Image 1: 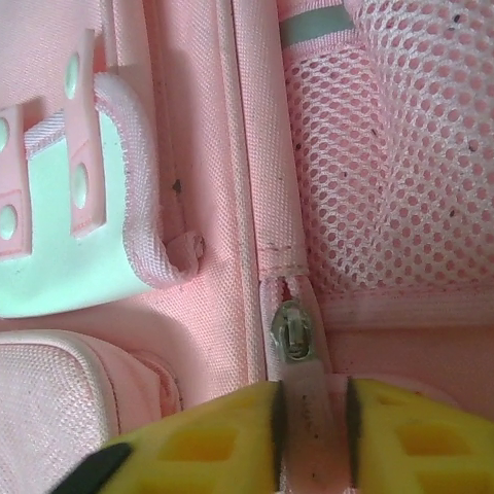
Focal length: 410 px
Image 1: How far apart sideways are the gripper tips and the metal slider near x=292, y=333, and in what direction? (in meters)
0.005 m to the left
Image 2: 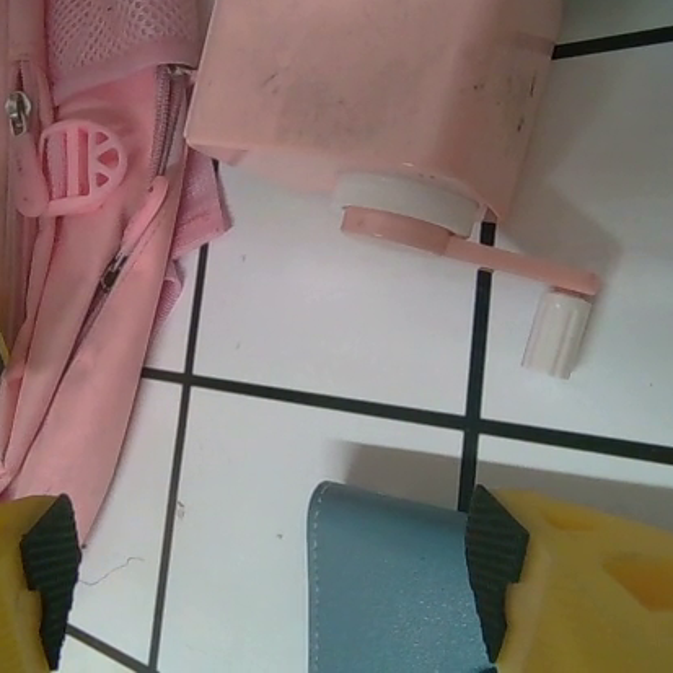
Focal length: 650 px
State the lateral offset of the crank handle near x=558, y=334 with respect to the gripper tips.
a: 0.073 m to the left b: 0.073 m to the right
b
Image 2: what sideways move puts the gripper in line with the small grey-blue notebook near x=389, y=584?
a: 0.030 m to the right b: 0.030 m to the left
a
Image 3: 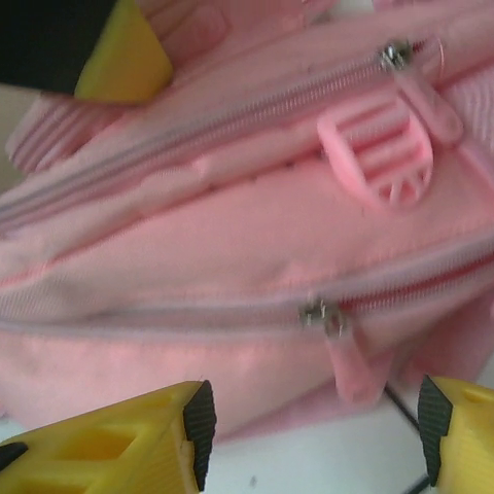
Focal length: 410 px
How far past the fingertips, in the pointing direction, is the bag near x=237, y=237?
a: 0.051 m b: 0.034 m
a
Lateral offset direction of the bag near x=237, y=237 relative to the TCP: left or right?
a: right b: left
b
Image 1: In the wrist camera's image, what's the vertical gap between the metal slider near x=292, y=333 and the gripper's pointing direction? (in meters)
0.016 m up
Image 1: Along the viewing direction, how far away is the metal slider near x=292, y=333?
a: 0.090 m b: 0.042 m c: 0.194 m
a
